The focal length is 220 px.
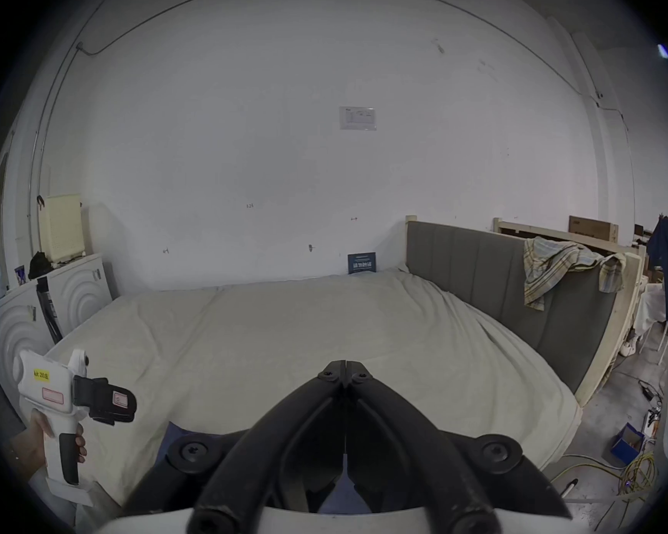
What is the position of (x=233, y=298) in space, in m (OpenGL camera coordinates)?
(-0.501, -0.154, -1.008)

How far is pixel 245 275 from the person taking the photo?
4.199ft

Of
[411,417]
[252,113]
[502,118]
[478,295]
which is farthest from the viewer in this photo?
[502,118]

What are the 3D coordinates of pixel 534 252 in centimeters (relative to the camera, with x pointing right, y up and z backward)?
(49.4, 3.9, -38.5)

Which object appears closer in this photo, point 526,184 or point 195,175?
point 195,175

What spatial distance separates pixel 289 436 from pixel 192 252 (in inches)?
57.42

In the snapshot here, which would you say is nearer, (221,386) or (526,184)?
(221,386)

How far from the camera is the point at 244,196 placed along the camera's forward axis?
3.847 feet

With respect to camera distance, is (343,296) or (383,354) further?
(343,296)

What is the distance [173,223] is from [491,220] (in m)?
2.29

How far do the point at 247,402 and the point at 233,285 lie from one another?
91.6 centimetres

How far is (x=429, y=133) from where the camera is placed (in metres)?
1.20

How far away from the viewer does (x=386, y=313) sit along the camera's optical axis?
764 mm

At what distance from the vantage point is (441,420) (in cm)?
32.3

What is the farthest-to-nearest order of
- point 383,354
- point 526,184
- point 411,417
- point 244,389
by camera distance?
point 526,184 > point 383,354 > point 244,389 > point 411,417

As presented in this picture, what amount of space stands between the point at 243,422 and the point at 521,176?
2388 millimetres

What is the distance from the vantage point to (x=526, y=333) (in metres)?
0.41

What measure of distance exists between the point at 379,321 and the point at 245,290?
767mm

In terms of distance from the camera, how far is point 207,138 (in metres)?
1.04

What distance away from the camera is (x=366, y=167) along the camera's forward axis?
1.22 metres

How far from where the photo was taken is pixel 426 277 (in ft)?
3.34

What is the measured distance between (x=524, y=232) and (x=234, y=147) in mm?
1984

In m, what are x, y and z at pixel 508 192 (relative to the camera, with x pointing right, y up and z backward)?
(1.446, 0.635, -1.368)
